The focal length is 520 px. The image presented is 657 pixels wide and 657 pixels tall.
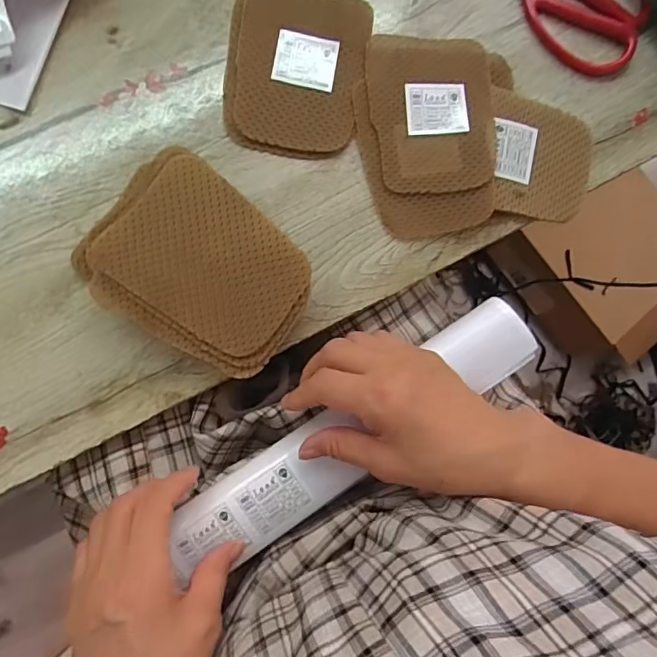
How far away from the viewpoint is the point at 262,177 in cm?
37.8

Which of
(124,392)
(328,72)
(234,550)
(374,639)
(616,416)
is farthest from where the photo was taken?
(616,416)

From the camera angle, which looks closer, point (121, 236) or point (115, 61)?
point (121, 236)

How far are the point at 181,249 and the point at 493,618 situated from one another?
264mm

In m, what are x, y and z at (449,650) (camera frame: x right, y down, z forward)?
(0.044, 0.116, 0.187)

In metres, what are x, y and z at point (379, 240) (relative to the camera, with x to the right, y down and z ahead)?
(0.037, -0.065, 0.384)

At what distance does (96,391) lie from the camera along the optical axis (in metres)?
0.351

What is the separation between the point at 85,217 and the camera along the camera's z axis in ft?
1.182

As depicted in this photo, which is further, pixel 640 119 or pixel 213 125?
pixel 640 119

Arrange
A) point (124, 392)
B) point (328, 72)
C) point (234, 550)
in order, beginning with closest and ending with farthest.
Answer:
point (234, 550) < point (124, 392) < point (328, 72)

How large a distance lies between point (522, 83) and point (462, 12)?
0.073 meters

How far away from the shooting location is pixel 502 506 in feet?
0.877

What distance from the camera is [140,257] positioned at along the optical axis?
12.98 inches

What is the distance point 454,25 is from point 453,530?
375mm

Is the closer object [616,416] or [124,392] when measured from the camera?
[124,392]

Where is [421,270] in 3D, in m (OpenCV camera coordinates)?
(0.069, -0.043, 0.383)

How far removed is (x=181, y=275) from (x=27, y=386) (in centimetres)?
13.0

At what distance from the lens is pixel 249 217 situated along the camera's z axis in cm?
34.1

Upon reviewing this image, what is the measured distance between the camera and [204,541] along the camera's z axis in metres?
0.321

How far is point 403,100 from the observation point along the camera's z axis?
38.8 centimetres

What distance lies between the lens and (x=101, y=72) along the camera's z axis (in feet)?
1.228

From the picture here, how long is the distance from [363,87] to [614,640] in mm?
362

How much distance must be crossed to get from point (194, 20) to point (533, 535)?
0.406 meters
